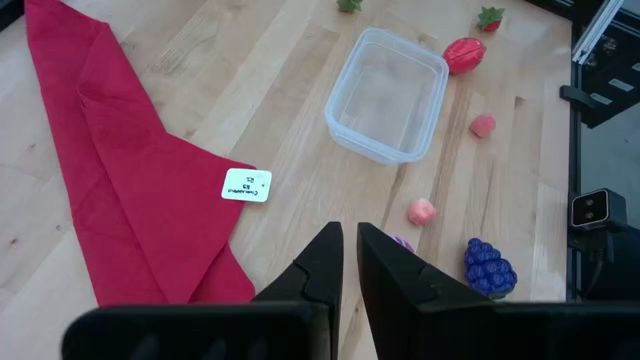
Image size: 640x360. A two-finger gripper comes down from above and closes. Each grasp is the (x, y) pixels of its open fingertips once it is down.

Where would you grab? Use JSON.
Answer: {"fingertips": [[459, 124], [500, 132]]}

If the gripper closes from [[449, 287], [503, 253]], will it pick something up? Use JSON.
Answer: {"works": true}

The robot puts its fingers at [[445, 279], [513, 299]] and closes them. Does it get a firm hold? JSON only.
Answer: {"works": true}

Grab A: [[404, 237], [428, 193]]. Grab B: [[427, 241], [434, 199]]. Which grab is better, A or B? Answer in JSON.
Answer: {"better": "A", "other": "slips"}

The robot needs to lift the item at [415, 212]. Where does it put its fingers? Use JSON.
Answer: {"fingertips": [[404, 197], [429, 232]]}

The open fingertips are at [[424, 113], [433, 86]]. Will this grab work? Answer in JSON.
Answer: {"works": false, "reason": "too_narrow"}

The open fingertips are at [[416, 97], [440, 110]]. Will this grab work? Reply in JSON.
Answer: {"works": true}

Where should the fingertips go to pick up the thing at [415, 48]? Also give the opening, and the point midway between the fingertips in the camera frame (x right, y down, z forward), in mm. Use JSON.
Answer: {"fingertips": [[330, 79], [354, 89]], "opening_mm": 32, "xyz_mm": [24, -122, 402]}

